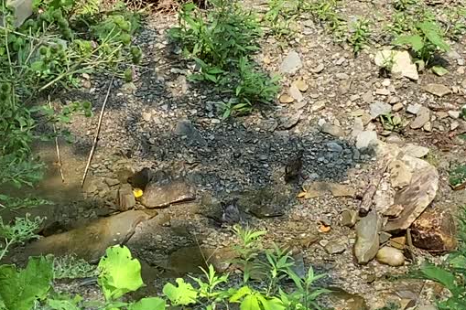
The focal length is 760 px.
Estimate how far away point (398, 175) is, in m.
4.020
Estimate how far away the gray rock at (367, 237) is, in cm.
372.1
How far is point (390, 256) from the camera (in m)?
3.645
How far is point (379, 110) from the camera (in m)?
4.480
